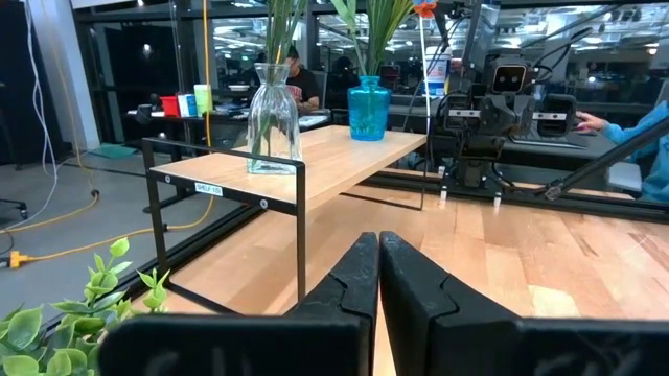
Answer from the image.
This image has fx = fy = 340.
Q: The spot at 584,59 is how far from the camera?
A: around 248.1 centimetres
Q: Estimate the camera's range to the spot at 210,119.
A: around 225.5 centimetres
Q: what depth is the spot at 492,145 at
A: around 67.6 centimetres
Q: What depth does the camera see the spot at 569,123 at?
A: around 52.3 centimetres
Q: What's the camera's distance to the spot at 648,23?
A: around 230.7 centimetres
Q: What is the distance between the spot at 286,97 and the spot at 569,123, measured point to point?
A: around 44.9 centimetres
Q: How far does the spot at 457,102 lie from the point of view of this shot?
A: around 56.4 centimetres
